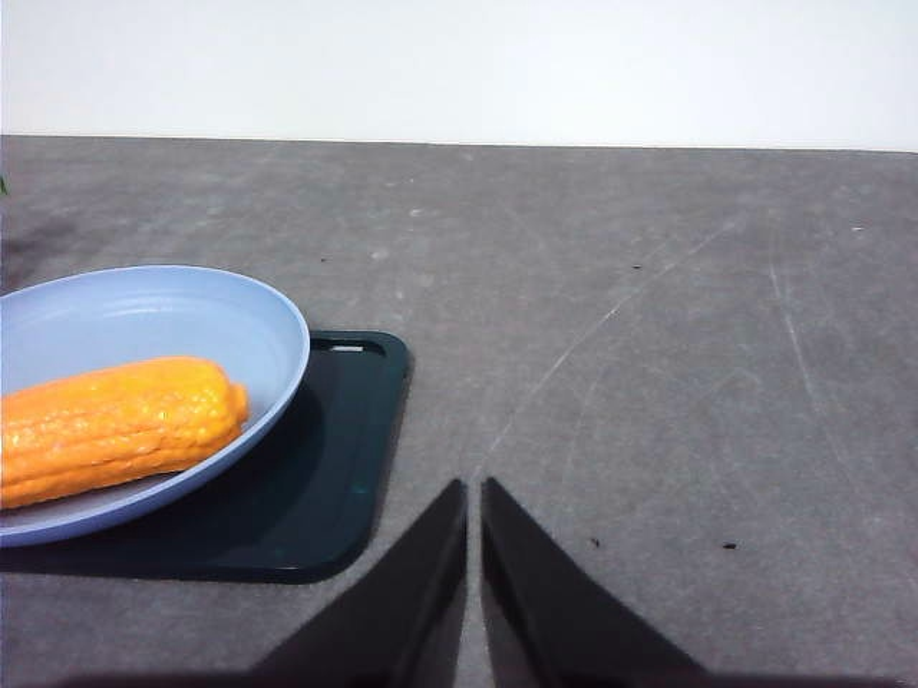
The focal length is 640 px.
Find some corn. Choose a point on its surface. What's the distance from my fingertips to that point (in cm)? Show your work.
Where the fingertips would meet: pixel (475, 497), depth ~ 12.3 cm
Corn: pixel (114, 429), depth ~ 24.9 cm
Forward = object depth - fingertip depth = 24.9 - 12.3 = 12.6 cm
Right of the fingertips ~ -13.7 cm
Down from the fingertips ~ 0.4 cm
Straight-line distance = sqrt(forward**2 + right**2 + down**2) = sqrt(12.6**2 + (-13.7)**2 + 0.4**2) = 18.6 cm
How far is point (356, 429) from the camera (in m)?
0.31
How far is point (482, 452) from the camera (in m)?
0.30
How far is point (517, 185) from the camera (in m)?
0.60
